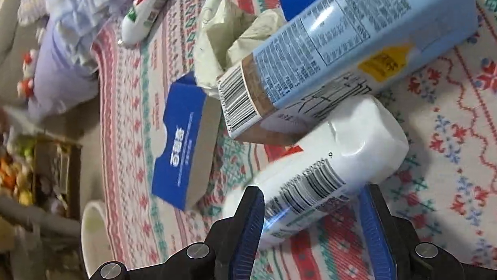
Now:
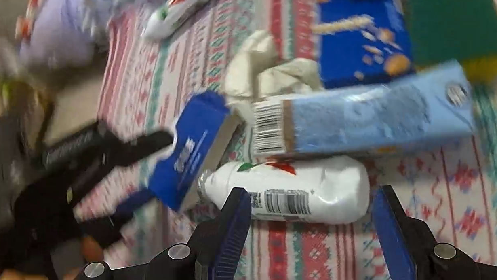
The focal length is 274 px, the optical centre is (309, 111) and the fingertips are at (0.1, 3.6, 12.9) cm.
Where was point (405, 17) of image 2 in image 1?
out of view
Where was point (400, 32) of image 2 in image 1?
out of view
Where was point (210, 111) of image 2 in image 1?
[190, 91]
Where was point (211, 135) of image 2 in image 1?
[197, 116]
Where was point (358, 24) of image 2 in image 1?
out of view
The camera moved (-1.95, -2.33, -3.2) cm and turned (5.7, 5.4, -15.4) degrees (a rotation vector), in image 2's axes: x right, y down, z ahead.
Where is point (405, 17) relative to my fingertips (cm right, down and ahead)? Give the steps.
Same point in image 1: out of view, so can't triangulate
Depth ≈ 16.9 cm
Right of the camera ≈ 6.5 cm
Down from the camera ≈ -6.3 cm
Offset = (right, down, depth) - fingertips = (6.5, -6.3, 16.9) - (0.1, 3.6, 12.9) = (6.4, -9.9, 4.0) cm
Would closing now pinch that exact spot? no
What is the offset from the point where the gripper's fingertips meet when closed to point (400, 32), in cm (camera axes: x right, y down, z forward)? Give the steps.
Same point in image 1: out of view, so can't triangulate
Depth ≈ 16.7 cm
Right of the camera ≈ 6.0 cm
Down from the camera ≈ -5.1 cm
Offset = (right, down, depth) - fingertips = (6.0, -5.1, 16.7) - (0.1, 3.6, 12.9) = (5.9, -8.7, 3.8) cm
Would closing now pinch that exact spot? no
